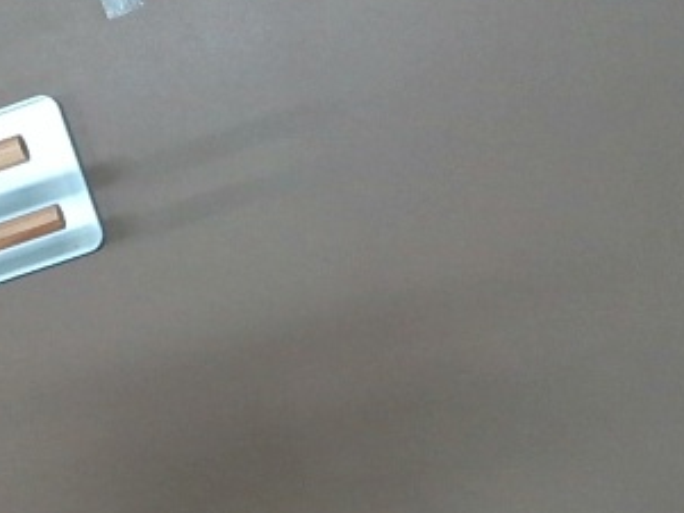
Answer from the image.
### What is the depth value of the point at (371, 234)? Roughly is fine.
23 in.

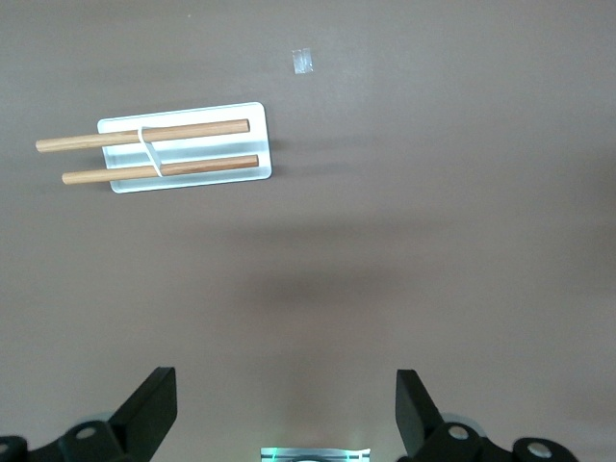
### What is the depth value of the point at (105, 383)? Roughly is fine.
25 in.

